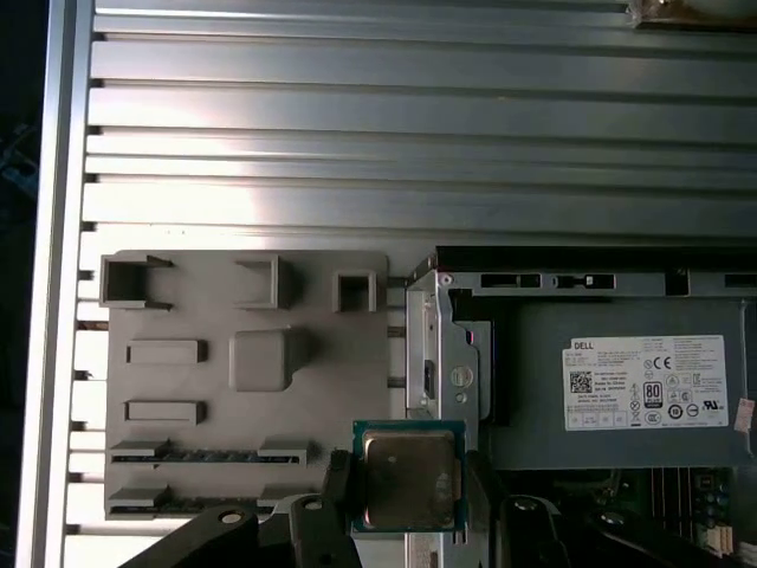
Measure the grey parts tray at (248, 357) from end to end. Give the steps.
Real size ~ 21.7 cm
Endpoints: (108, 384), (386, 378)
Size in pixels = sqrt((386 - 108)**2 + (384 - 378)**2) = 278 px
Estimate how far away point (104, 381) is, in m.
0.37
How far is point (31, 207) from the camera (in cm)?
117.5
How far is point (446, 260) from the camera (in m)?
0.20
